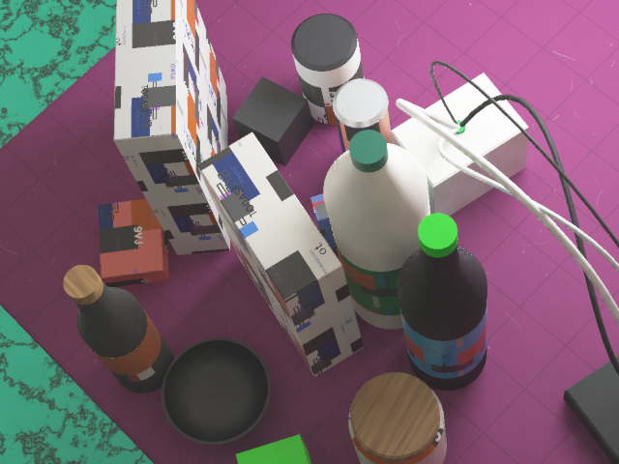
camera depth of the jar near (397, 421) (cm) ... 115
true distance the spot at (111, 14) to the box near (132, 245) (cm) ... 124
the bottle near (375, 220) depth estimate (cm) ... 109
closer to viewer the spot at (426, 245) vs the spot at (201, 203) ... spot at (426, 245)
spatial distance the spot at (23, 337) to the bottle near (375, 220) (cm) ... 130
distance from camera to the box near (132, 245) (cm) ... 135
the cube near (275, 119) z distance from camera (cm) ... 135
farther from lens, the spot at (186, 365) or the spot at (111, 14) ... spot at (111, 14)
